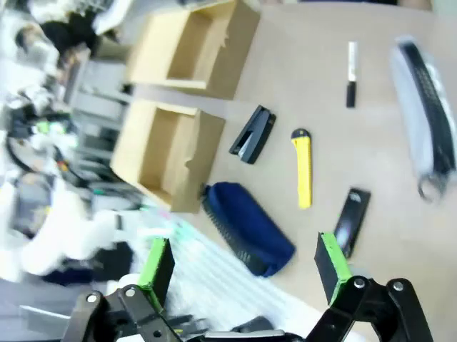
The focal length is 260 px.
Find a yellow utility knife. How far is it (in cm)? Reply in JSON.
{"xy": [300, 135], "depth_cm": 45.7}
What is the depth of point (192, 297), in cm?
82.8
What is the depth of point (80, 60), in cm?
186.2
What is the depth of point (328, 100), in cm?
44.0
